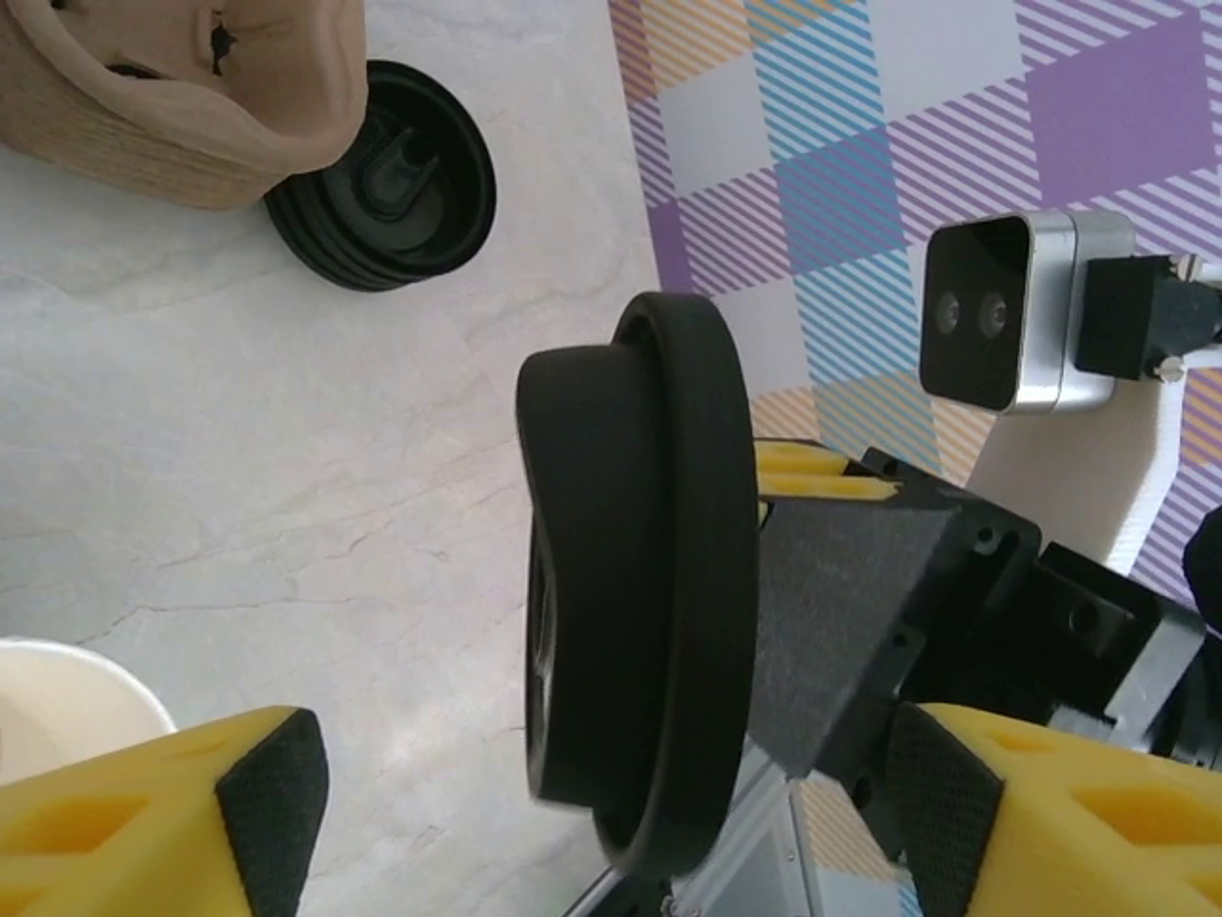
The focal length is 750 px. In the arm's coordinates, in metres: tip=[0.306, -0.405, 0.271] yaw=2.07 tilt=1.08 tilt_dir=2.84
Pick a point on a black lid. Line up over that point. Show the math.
Black lid: at (631, 574)
Spot straight below the gripper: (606, 744)
Gap right in the picture: about -0.002 m
Gap up in the picture: about 0.021 m
Picture right, in the arm's axes = (cos(yaw), sin(yaw)) = (cos(2.07), sin(2.07)) = (-0.479, 0.878)
Picture up, in the arm's axes = (-sin(yaw), cos(yaw)) = (-0.878, -0.479)
Move = gap right * picture right + gap up * picture up = -0.002 * (-0.479, 0.878) + 0.021 * (-0.878, -0.479) = (-0.017, -0.012) m
Target = tip + move = (0.306, -0.405) + (-0.017, -0.012) = (0.289, -0.417) m
Length of the move = sqrt((-0.017)^2 + (-0.012)^2) = 0.021 m
Lined up before moving (within 0.02 m)? 0.021 >= 0.02, so no
